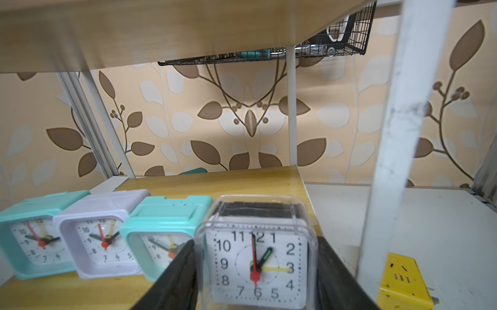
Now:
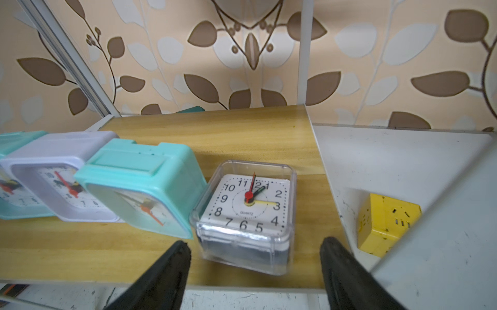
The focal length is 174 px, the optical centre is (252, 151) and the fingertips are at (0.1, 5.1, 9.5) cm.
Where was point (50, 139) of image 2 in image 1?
[94, 198]
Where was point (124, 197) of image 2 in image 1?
[156, 244]
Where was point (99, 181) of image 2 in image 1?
[143, 229]
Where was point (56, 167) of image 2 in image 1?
[96, 221]
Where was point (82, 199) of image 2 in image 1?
[106, 253]
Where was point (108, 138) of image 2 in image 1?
[144, 195]
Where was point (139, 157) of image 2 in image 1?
[174, 208]
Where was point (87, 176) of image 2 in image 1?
[132, 226]
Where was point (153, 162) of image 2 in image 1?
[187, 210]
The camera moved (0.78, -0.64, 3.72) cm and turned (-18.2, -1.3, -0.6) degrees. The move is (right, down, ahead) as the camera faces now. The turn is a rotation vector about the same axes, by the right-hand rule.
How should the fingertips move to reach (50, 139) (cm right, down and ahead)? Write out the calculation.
In image 1: (94, 198)
Lens distortion: small
Without the rotation = (94, 198) rotated by (18.2, 1.3, 0.6) degrees = (106, 140)
Disparity in x = 106 − 50 = 56 px
Pixels from centre = 106 − 252 = -146 px
Depth = (focal length × move right − pixels from centre × move ahead) / disparity = (174 × 0.78 − (-146) × 3.72) / 56 = (135.72 − (-543.12)) / 56 = 678.84 / 56 = 12.1 cm
Right of the camera = (x − centre x) × depth / focal length = (50 − 252) × 12.1 / 174 = -14.0 cm
Down from the camera = (y − centre y) × depth / focal length = (139 − 151) × 12.1 / 174 = -0.8 cm
From the fingertips = (right, down, depth) − fingertips = (-14.0, -0.8, 12.1) − (0.1, 5.1, 9.5) = (-14.1, -5.9, 2.6) cm
Is that point where the fingertips would close? no
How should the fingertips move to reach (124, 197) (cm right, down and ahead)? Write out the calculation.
In image 1: (156, 244)
Lens distortion: small
Without the rotation = (156, 244) rotated by (18.2, 1.3, 0.6) degrees = (170, 180)
Disparity in x = 170 − 124 = 46 px
Pixels from centre = 170 − 252 = -82 px
Depth = (focal length × move right − pixels from centre × move ahead) / disparity = (174 × 0.78 − (-82) × 3.72) / 46 = (135.72 − (-305.04)) / 46 = 440.76 / 46 = 9.6 cm
Right of the camera = (x − centre x) × depth / focal length = (124 − 252) × 9.6 / 174 = -7.1 cm
Down from the camera = (y − centre y) × depth / focal length = (197 − 151) × 9.6 / 174 = 2.5 cm
From the fingertips = (right, down, depth) − fingertips = (-7.1, 2.5, 9.6) − (0.1, 5.1, 9.5) = (-7.2, -2.6, 0.1) cm
Is that point where the fingertips would close? no
